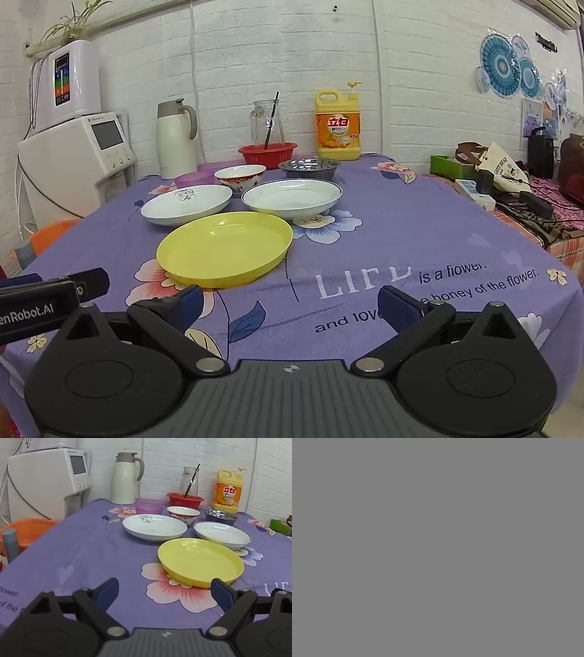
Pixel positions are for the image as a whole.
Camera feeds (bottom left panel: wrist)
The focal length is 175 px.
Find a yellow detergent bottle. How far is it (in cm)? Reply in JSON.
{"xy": [227, 492], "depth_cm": 85.6}
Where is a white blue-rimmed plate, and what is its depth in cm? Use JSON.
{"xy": [222, 534], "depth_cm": 52.8}
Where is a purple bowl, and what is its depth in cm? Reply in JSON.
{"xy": [148, 508], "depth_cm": 58.2}
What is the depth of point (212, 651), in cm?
4.8
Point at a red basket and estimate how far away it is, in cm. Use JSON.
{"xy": [185, 500], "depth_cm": 78.1}
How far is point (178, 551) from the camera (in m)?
0.394
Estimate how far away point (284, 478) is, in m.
0.955
